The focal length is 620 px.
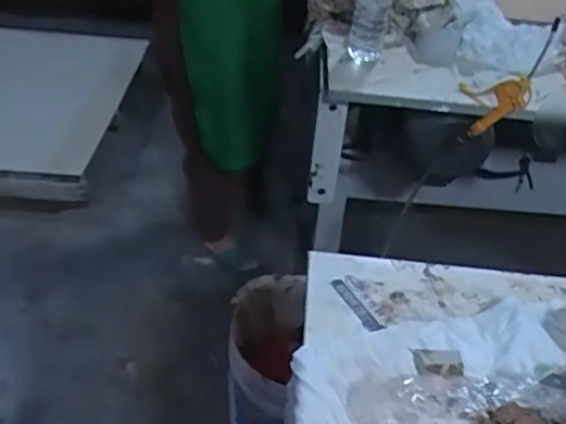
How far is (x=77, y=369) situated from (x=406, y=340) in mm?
1198

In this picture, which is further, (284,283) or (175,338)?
(175,338)

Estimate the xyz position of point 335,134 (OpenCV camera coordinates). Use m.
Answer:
(0.092, -0.136, 1.077)

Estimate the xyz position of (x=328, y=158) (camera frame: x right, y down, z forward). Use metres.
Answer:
(0.081, -0.095, 1.085)

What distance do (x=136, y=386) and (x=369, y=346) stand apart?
1.111 meters

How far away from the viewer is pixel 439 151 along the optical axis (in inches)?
44.31

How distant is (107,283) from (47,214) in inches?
17.57

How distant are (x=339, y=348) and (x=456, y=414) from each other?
12.2 centimetres

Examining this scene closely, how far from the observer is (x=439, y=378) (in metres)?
0.569

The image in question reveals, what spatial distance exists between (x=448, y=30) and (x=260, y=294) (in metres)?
0.655

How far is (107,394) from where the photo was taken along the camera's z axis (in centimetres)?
151.9

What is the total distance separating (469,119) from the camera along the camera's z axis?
102.9 centimetres

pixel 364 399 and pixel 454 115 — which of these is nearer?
pixel 364 399

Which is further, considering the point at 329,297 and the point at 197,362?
the point at 197,362

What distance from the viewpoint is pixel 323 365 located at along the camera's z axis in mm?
587

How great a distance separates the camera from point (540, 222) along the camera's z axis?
5.796ft

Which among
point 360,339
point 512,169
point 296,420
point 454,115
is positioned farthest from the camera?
point 512,169

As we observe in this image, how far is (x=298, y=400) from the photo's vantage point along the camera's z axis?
56.1cm

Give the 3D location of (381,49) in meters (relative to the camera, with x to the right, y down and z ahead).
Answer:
(0.176, -0.289, 1.082)

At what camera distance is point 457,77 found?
1.065 m

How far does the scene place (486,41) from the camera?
1.098 metres

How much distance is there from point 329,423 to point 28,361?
1285 millimetres

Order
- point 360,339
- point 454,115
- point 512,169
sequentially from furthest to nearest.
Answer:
point 512,169 → point 454,115 → point 360,339
